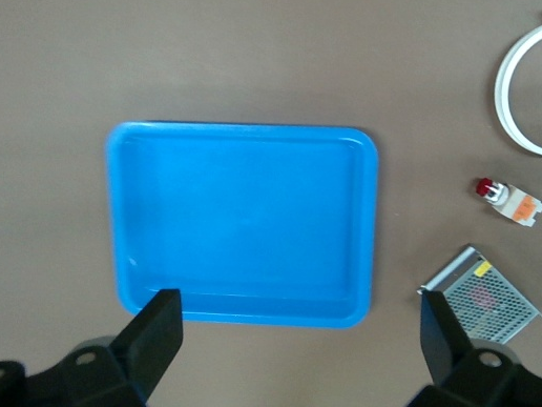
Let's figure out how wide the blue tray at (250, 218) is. Roughly 335 millimeters.
